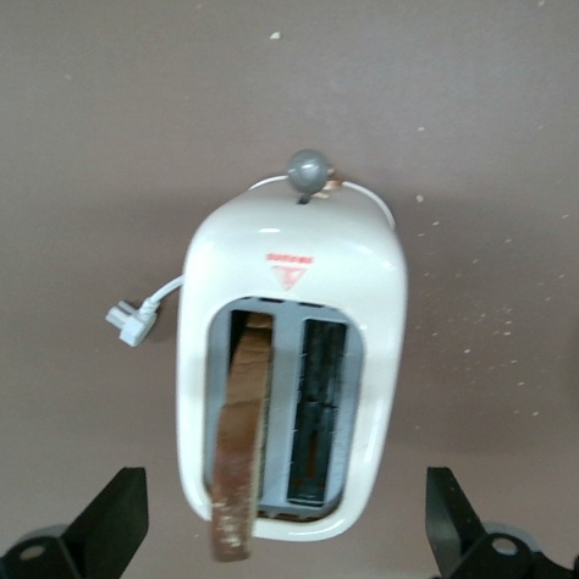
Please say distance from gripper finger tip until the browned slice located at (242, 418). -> 6.5cm
